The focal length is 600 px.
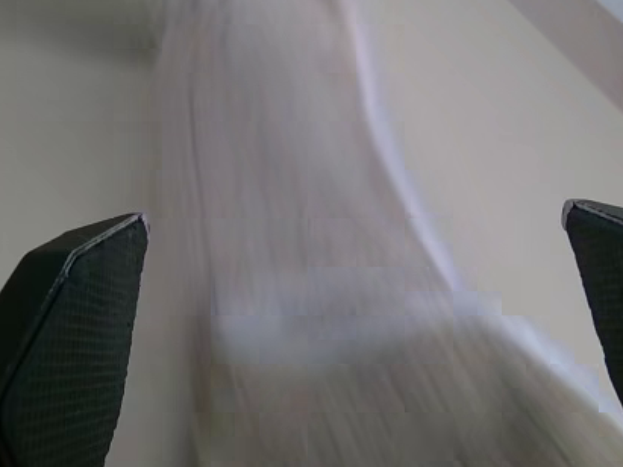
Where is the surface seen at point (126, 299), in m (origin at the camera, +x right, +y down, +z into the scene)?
(-0.029, 0.010, 0.093)

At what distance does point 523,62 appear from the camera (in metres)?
0.441

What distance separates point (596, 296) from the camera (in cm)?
9.6

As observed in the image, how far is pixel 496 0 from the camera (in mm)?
521

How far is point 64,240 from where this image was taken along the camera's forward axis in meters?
0.084

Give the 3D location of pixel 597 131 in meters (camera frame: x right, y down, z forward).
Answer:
(0.195, -0.070, 0.407)

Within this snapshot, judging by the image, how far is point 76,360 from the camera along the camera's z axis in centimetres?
7.4

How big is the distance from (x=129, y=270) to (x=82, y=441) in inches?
1.10

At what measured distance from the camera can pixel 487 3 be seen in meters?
0.504

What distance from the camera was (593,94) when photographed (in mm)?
449

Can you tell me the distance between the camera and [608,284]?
0.300 ft

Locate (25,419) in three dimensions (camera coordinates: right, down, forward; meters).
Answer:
(-0.030, 0.019, 0.062)

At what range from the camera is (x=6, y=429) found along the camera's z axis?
2.34 inches
